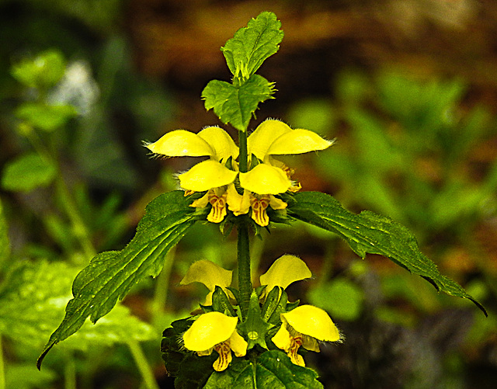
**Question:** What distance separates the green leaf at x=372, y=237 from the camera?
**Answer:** around 169 mm

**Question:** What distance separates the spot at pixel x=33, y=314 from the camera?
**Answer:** around 227 mm

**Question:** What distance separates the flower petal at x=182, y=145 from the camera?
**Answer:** around 177 mm

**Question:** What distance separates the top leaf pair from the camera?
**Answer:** around 168 mm

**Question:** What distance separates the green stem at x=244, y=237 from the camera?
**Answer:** around 179 mm

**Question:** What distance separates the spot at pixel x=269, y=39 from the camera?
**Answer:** around 170 mm

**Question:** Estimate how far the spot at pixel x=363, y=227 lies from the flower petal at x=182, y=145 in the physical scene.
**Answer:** around 38 mm

